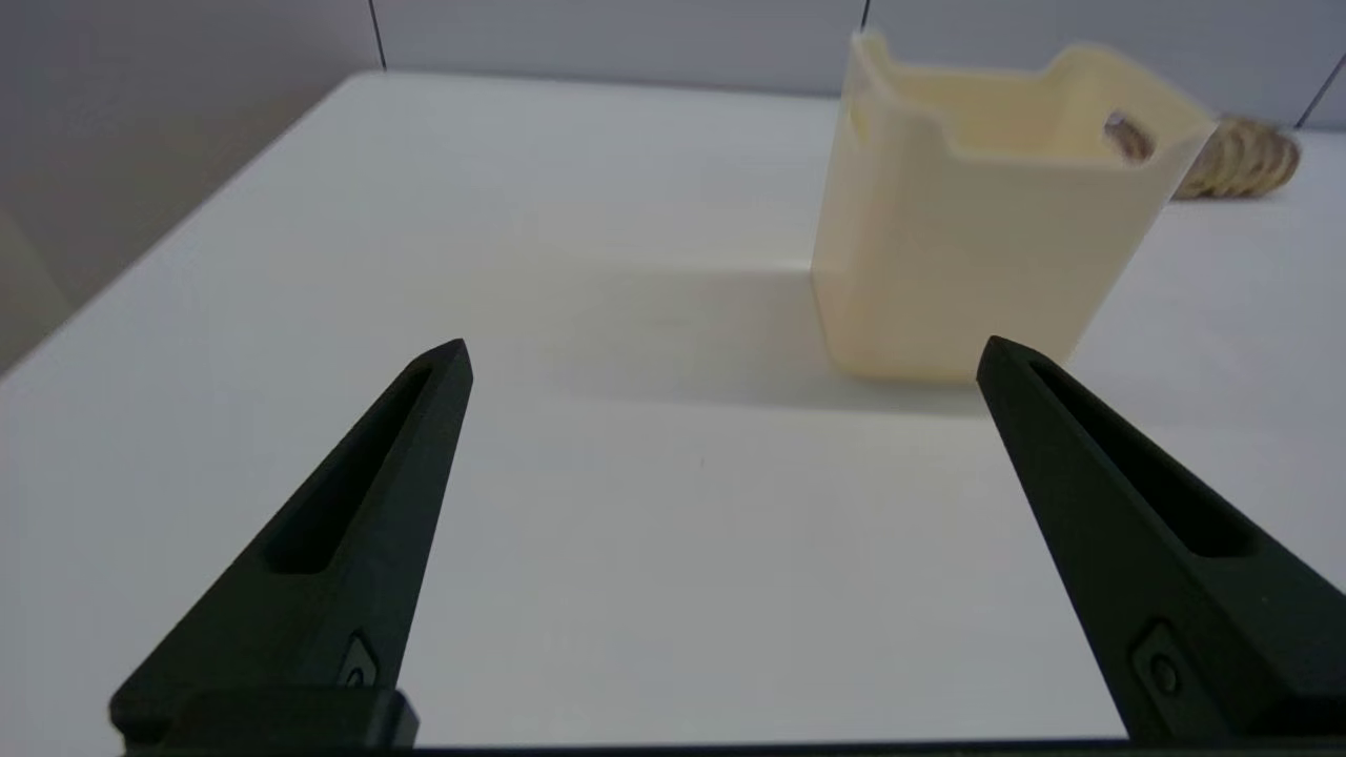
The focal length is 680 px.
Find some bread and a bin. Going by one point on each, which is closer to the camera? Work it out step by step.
Bread: pixel (1242, 158), depth ~ 45.6 cm
Bin: pixel (990, 220), depth ~ 25.5 cm
Comparison: 25.5 < 45.6
Closer: bin
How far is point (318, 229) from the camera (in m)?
0.38
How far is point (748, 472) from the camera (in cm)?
26.8
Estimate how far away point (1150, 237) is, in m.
0.43
